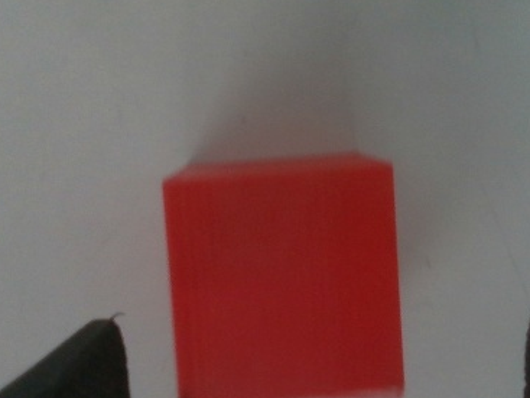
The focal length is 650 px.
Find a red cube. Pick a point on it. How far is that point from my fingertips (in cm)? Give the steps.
Where the fingertips would meet: at (332, 354), depth ≈ 11.9 cm
Red cube: at (283, 246), depth ≈ 14.5 cm
Ahead = object depth - fingertip depth = 14.5 - 11.9 = 2.6 cm
Right of the fingertips ≈ -1.0 cm
Down from the fingertips ≈ -1.8 cm
Distance = √(ahead² + right² + down²) = √(2.6² + (-1.0)² + (-1.8)²) = 3.3 cm
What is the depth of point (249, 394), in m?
0.149
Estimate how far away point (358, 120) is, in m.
0.184
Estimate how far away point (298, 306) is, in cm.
14.7
